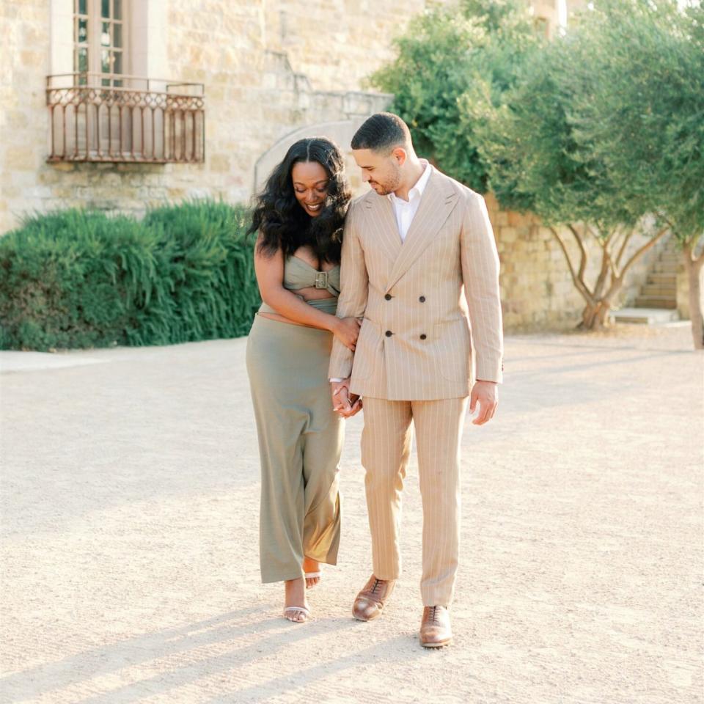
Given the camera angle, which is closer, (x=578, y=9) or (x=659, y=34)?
(x=659, y=34)

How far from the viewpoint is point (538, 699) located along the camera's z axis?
330cm

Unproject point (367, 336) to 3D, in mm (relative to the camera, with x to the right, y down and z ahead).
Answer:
(53, -53, 3973)

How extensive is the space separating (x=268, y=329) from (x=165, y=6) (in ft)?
38.5

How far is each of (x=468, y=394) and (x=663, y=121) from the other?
955 centimetres

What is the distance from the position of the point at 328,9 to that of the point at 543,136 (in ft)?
20.8

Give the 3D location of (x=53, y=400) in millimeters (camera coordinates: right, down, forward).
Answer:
(-2427, 397, 9219)

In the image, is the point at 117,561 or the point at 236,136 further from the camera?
the point at 236,136

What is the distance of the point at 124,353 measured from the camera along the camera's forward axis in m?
12.5

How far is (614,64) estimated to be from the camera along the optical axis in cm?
1287

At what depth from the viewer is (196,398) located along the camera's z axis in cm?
944

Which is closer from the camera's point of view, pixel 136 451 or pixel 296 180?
pixel 296 180

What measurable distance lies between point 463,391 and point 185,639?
1269 millimetres

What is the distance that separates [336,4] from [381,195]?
17140mm

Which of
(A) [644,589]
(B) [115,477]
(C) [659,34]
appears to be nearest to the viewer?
(A) [644,589]

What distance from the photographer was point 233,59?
15766 millimetres

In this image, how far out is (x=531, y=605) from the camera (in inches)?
166

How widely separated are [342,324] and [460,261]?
1.53 ft

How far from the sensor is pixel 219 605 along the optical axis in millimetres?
4219

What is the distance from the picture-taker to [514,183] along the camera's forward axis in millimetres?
17328

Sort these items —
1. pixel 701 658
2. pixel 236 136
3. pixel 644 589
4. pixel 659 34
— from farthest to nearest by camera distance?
pixel 236 136
pixel 659 34
pixel 644 589
pixel 701 658

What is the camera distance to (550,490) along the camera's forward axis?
6160 mm

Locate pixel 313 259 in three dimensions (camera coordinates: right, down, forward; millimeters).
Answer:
(-139, -336, 4098)
